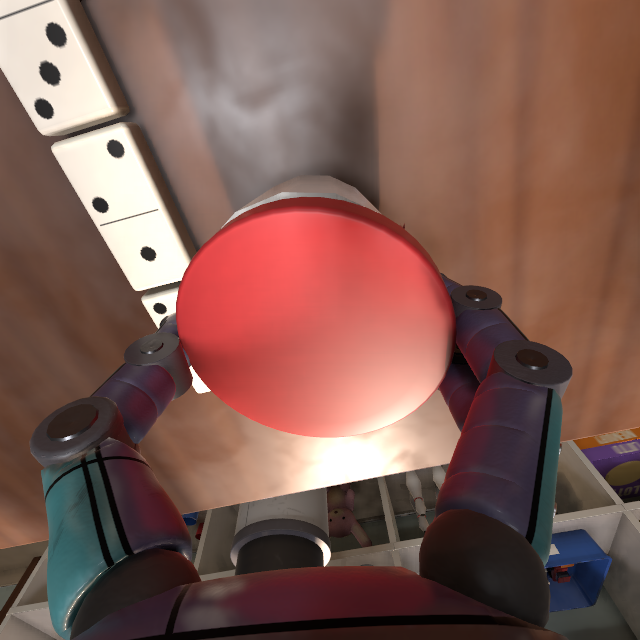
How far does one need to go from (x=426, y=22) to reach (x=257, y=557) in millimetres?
565

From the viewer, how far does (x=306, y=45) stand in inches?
4.01

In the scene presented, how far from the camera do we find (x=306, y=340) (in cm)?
7.7

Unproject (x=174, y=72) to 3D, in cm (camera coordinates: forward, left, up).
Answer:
(10.4, 4.4, 7.5)

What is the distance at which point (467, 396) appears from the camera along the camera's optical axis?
72mm

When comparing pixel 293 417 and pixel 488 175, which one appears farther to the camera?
pixel 488 175

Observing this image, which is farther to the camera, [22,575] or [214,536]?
[22,575]

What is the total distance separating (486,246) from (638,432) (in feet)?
4.749

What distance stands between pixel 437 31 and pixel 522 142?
0.045 meters

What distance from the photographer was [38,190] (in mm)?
120

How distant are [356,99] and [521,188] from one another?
68mm

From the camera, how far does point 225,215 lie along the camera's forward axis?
0.415 ft

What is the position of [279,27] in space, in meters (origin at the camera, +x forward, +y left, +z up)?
(0.100, 0.012, 0.085)

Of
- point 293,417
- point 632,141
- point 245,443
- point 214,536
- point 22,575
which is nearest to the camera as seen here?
point 293,417

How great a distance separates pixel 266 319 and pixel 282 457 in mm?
146

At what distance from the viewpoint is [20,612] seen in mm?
1089

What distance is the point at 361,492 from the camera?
1358mm

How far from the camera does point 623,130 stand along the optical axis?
0.382ft

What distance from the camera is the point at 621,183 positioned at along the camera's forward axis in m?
0.125

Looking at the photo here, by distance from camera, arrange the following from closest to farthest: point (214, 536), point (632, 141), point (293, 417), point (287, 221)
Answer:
point (287, 221) < point (293, 417) < point (632, 141) < point (214, 536)

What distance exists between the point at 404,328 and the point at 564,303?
11.9cm

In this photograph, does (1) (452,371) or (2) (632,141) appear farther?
(2) (632,141)

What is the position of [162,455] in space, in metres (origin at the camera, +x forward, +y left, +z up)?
(0.193, 0.089, -0.077)
